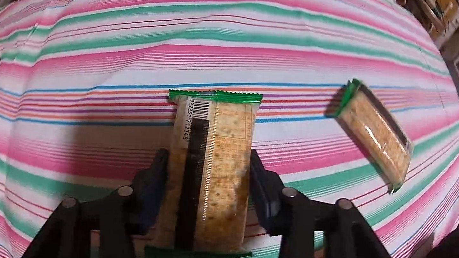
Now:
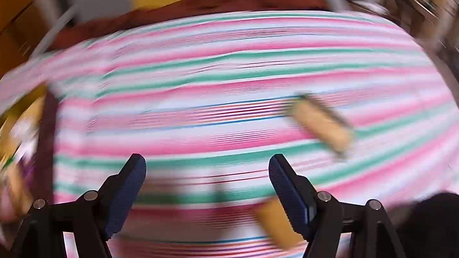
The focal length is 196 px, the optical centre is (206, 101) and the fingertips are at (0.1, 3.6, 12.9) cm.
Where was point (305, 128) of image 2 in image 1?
[355, 141]
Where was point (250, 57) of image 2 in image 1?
[273, 13]
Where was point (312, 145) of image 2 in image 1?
[365, 169]
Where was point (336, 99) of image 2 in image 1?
[386, 98]
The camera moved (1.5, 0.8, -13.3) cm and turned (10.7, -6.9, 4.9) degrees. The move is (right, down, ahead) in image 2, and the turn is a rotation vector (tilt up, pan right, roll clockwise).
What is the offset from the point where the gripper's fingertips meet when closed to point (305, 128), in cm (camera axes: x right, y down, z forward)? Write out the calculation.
In image 1: (355, 141)
Lens distortion: too large to triangulate
Depth by eye ≈ 23.2 cm
Right of the camera ≈ 12.9 cm
Down from the camera ≈ 3.6 cm
From the fingertips = (right, down, depth) − fingertips = (12.9, 3.6, 23.2) − (0.1, 3.6, 12.9) = (12.8, 0.0, 10.3) cm
Between the fingers? no
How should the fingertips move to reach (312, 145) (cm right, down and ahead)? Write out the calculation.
In image 1: (365, 169)
Lens distortion: too large to triangulate
Depth by eye ≈ 22.2 cm
Right of the camera ≈ 13.6 cm
Down from the camera ≈ 5.6 cm
From the fingertips = (right, down, depth) − fingertips = (13.6, 5.6, 22.2) − (0.1, 3.6, 12.9) = (13.5, 2.0, 9.3) cm
Between the fingers? no
